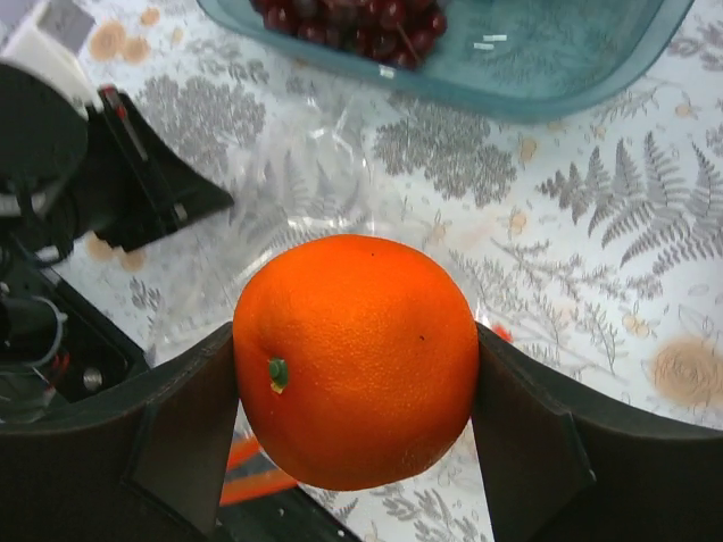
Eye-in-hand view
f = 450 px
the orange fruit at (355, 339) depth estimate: 10.7 centimeters
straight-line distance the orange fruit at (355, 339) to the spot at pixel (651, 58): 26.6 centimeters
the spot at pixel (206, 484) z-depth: 10.3 centimeters
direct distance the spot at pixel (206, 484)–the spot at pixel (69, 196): 21.5 centimeters
